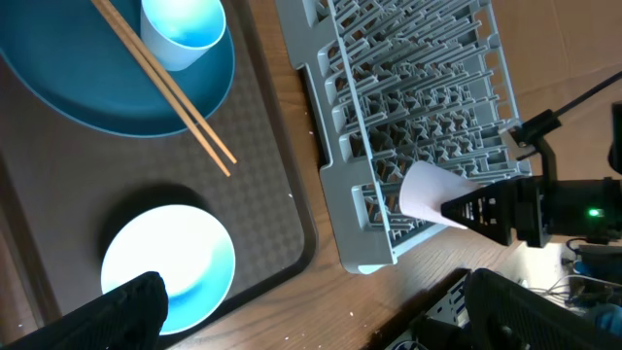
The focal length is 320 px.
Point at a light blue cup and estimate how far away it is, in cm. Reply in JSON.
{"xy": [182, 23], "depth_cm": 34.4}
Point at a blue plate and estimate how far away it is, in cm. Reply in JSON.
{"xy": [65, 53], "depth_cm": 30.6}
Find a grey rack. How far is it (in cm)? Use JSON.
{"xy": [415, 103], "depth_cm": 60.2}
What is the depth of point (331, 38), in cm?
40.4
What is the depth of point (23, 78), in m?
0.255
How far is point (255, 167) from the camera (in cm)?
41.4
